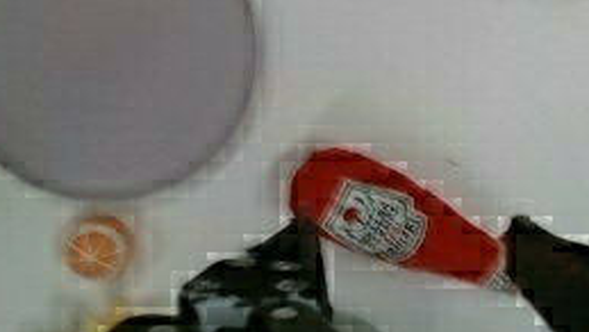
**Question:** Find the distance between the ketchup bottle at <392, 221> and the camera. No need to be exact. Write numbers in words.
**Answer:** Fifty-five centimetres

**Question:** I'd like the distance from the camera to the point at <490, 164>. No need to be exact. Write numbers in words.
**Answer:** Fifty-eight centimetres

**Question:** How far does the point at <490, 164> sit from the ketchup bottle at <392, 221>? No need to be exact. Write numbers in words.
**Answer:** Ten centimetres

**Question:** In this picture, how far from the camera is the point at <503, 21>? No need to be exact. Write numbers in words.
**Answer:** Fifty-seven centimetres

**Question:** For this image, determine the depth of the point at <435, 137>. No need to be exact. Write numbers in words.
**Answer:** Fifty-seven centimetres

